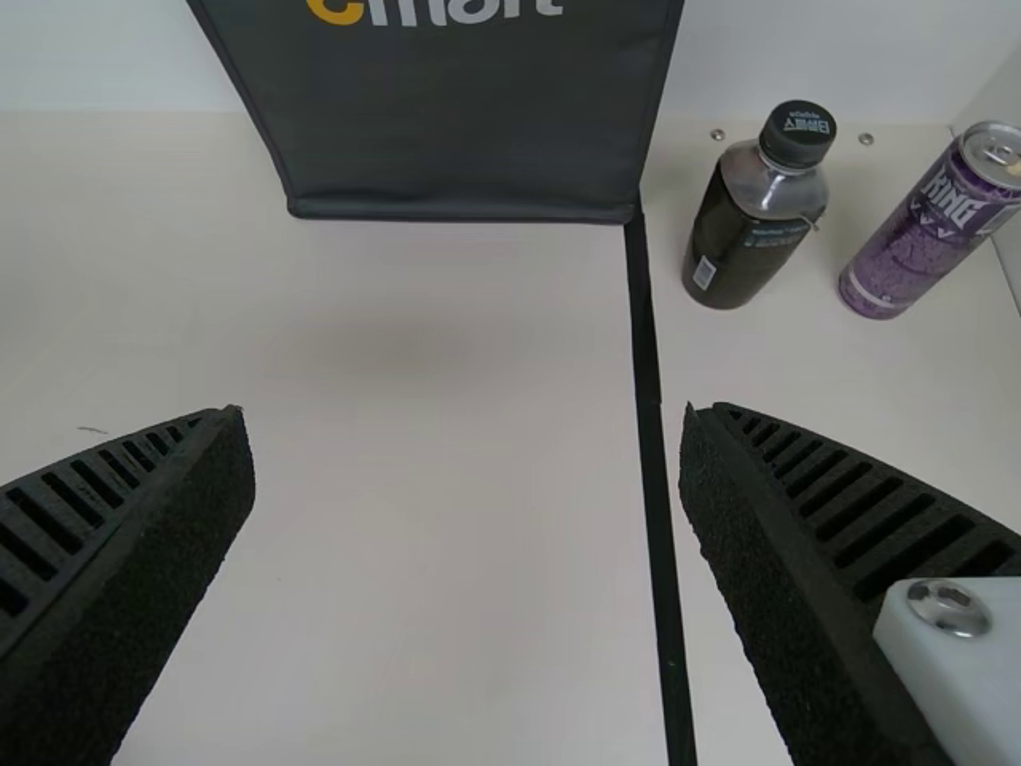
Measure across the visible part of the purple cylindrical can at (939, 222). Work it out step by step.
Real size ≈ 5.4 cm
Endpoints: (911, 194), (969, 252)
Size in the image = √((969 − 911)² + (252 − 194)²) = 82 px
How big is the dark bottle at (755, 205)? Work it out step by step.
Real size ≈ 16.3 cm
Endpoints: (689, 292), (827, 112)
Size in the image = √((827 − 689)² + (292 − 112)²) = 227 px
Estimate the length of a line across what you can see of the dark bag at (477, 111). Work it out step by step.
Real size ≈ 29.3 cm
Endpoints: (249, 111), (654, 111)
Size in the image = 654 − 249 = 405 px
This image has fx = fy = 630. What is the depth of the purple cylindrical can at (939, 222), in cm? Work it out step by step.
Distance from the camera = focal length × real size ÷ size in the image = 630 × 5.4 ÷ 82 = 41.5 cm
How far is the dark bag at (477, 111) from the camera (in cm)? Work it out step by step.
Distance from the camera = focal length × real size ÷ size in the image = 630 × 29.3 ÷ 405 = 45.6 cm
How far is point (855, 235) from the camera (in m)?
0.544
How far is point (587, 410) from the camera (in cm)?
47.2
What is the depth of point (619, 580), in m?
0.420
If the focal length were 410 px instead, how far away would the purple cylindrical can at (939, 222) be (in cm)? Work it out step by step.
Distance from the camera = focal length × real size ÷ size in the image = 410 × 5.4 ÷ 82 = 27.0 cm
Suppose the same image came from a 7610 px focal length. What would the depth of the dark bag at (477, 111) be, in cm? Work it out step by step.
Distance from the camera = focal length × real size ÷ size in the image = 7610 × 29.3 ÷ 405 = 550.6 cm
